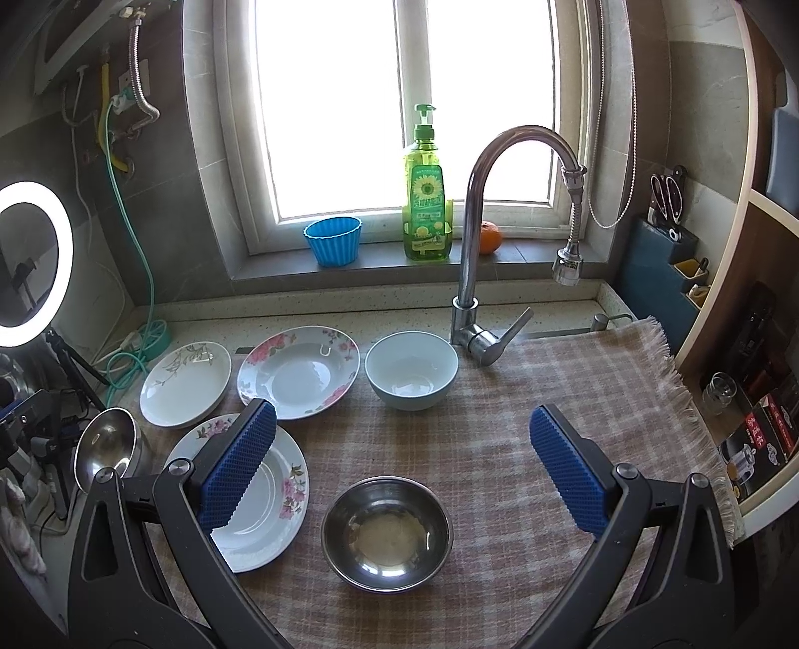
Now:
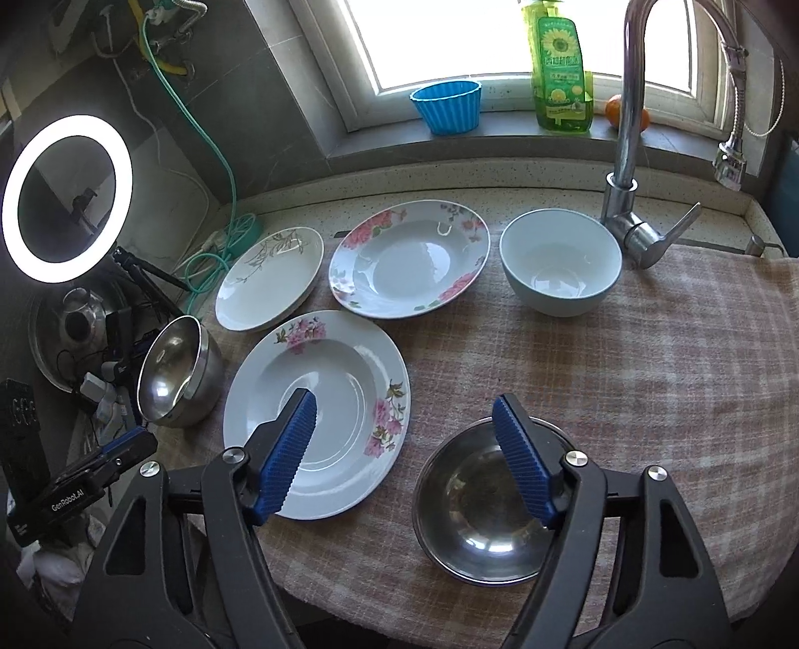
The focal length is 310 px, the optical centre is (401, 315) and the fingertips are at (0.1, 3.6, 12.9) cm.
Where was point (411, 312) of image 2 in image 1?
[302, 414]
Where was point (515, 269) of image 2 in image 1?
[376, 380]
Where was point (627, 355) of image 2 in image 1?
[474, 431]
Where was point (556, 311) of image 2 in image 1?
[410, 407]
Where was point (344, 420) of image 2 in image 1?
[260, 497]
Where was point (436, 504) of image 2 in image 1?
[339, 541]
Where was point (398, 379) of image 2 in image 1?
[297, 463]
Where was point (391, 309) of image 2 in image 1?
[287, 413]
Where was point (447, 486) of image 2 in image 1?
[346, 527]
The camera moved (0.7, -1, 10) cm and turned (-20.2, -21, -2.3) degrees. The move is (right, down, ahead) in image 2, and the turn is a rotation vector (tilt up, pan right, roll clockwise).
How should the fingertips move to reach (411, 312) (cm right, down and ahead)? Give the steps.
In image 1: (302, 414)
Lens distortion: too large to triangulate
Estimated depth ≈ 27.6 cm
Right of the camera = (x − centre x) × depth ÷ focal length = (411 − 401) × 27.6 ÷ 310 = 0.9 cm
Down from the camera = (y − centre y) × depth ÷ focal length = (312 − 315) × 27.6 ÷ 310 = -0.3 cm
From the fingertips = (right, down, depth) − fingertips = (0.9, -0.3, 27.6) − (0.1, 3.6, 12.9) = (0.8, -3.9, 14.7) cm
Between the fingers? no
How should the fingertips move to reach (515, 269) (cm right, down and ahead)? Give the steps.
In image 1: (376, 380)
Lens distortion: too large to triangulate
Estimated depth ≈ 25.9 cm
Right of the camera ≈ 10.1 cm
Down from the camera ≈ -4.0 cm
From the fingertips = (right, down, depth) − fingertips = (10.1, -4.0, 25.9) − (0.1, 3.6, 12.9) = (10.0, -7.6, 13.0) cm
Between the fingers? no
